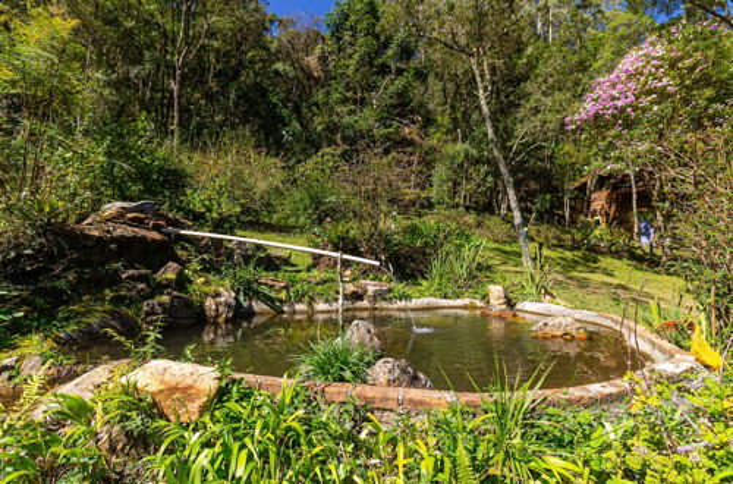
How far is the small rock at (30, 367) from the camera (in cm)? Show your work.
Endpoints: (20, 366), (43, 366)
Real size ≈ 19.0 cm
Apparent size = 43 - 20 = 23 px
Focal length ≈ 350 px
Distance from the camera = focal length × real size / apparent size = 350 × 19.0 / 23 = 289.1 cm
